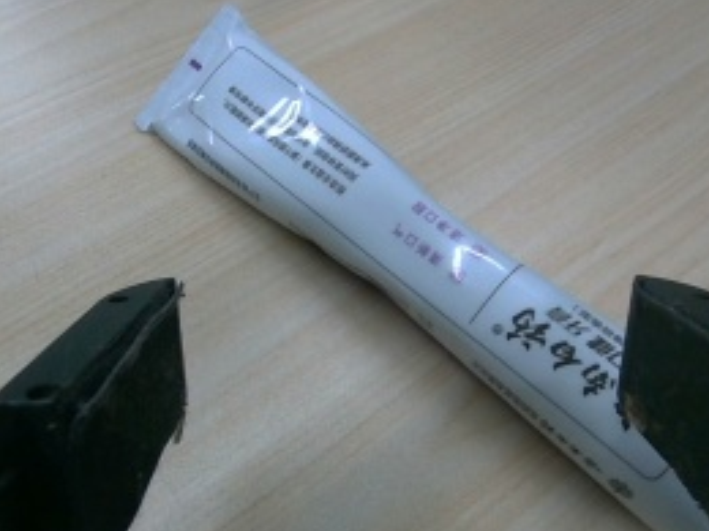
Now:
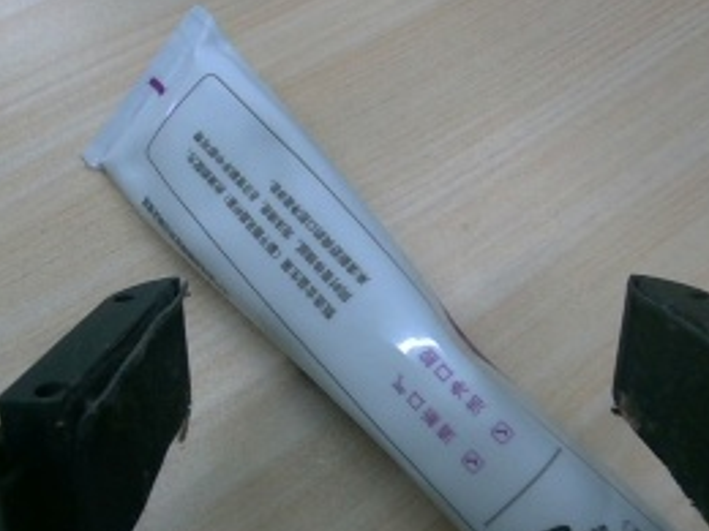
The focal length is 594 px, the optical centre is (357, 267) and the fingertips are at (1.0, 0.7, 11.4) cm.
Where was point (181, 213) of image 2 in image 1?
[219, 144]
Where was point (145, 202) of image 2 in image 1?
[189, 143]
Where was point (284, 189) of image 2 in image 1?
[303, 116]
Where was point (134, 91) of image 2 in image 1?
[178, 71]
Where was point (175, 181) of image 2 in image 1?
[214, 122]
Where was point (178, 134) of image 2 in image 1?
[215, 92]
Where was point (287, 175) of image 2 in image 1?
[305, 107]
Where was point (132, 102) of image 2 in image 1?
[176, 79]
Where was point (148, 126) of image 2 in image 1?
[189, 92]
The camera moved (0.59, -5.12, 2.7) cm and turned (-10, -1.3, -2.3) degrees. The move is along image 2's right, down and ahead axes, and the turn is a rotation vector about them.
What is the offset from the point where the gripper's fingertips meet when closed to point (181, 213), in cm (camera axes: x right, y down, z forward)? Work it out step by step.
Match in image 1: (219, 144)
Lens distortion: small
With the camera's turn undone = (219, 144) rotated by (10, 1.3, 2.3) degrees = (233, 26)
Disparity in y = 26 - 213 = -187 px
Pixels from centre = 26 - 267 = -241 px
Depth = (focal length * move down - pixels from centre * move ahead) / disparity = (594 * (-5.12) - (-241) * 2.7) / (-187) = (-3041.28 - (-650.7)) / (-187) = -2390.58 / (-187) = 12.8 cm
Right of the camera = (x - centre x) * depth / focal length = (181 - 357) * 12.8 / 594 = -3.8 cm
Down from the camera = (y - centre y) * depth / focal length = (213 - 267) * 12.8 / 594 = -1.2 cm
Offset = (right, down, depth) - fingertips = (-3.8, -1.2, 12.8) - (1.0, 0.7, 11.4) = (-4.8, -1.9, 1.4) cm
If I closed now, would that point be between the fingertips? no
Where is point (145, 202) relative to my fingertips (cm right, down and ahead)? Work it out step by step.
Match in image 1: (189, 143)
Lens distortion: small
With the camera's turn undone = (189, 143) rotated by (10, 1.3, 2.3) degrees = (202, 24)
Disparity in y = 24 - 202 = -178 px
Pixels from centre = 24 - 267 = -243 px
Depth = (focal length * move down - pixels from centre * move ahead) / disparity = (594 * (-5.12) - (-243) * 2.7) / (-178) = (-3041.28 - (-656.1)) / (-178) = -2385.18 / (-178) = 13.4 cm
Right of the camera = (x - centre x) * depth / focal length = (145 - 357) * 13.4 / 594 = -4.8 cm
Down from the camera = (y - centre y) * depth / focal length = (202 - 267) * 13.4 / 594 = -1.5 cm
Offset = (right, down, depth) - fingertips = (-4.8, -1.5, 13.4) - (1.0, 0.7, 11.4) = (-5.8, -2.2, 2.0) cm
If I closed now, would that point be between the fingertips? no
